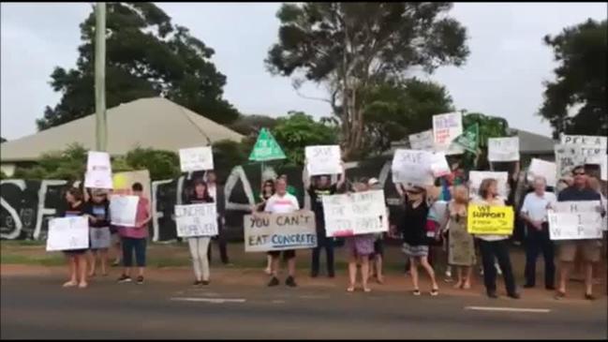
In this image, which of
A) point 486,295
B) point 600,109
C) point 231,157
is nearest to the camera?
point 486,295

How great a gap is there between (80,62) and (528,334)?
182 ft

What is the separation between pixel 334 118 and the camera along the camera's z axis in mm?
41375

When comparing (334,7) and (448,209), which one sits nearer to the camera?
(448,209)

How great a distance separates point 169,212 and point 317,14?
22845 millimetres

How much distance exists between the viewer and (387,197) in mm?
18562

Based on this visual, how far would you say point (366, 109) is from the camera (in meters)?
37.4

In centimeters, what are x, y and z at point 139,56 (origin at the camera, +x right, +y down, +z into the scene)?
(-1108, -768, 6103)

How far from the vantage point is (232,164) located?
71.1ft

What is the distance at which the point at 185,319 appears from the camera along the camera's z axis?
10.3 meters

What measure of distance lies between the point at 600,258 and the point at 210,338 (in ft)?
22.4

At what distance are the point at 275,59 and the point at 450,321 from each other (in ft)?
115

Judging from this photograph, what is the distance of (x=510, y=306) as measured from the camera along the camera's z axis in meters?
11.8

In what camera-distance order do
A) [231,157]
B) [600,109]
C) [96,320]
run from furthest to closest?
1. [600,109]
2. [231,157]
3. [96,320]

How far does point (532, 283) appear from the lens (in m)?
13.8

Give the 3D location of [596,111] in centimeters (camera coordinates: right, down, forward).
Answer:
(1184, -239, 3678)

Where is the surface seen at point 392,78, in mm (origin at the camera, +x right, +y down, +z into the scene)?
(4165, -4387, 42938)

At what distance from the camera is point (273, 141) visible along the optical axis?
672 inches

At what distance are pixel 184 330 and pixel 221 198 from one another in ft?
24.1

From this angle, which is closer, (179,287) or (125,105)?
(179,287)

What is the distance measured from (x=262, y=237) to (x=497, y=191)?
3713 mm

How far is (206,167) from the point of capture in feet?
53.3

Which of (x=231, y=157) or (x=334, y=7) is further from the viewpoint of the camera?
(x=334, y=7)
